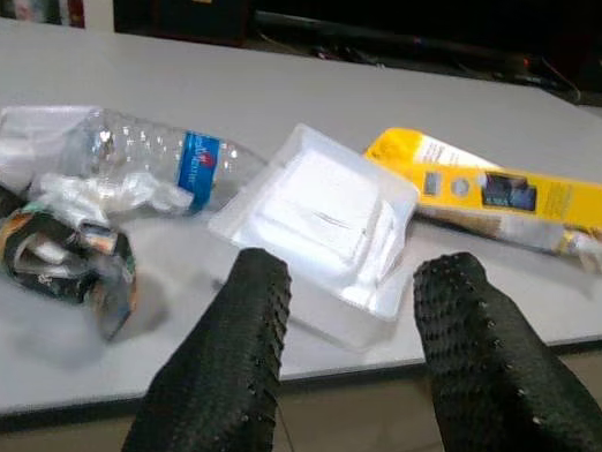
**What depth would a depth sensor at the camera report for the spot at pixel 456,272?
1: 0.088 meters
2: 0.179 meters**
1

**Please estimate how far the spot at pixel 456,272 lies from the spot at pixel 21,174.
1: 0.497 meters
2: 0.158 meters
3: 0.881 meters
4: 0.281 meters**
4

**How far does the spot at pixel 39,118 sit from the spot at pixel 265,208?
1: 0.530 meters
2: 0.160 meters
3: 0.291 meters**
2

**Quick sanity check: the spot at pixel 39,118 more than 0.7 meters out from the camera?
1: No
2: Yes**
1

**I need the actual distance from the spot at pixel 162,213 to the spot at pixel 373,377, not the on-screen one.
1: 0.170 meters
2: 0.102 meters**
1

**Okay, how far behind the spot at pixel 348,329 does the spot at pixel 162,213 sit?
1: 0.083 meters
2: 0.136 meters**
1

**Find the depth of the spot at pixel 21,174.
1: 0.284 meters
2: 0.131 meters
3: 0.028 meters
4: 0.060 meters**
1

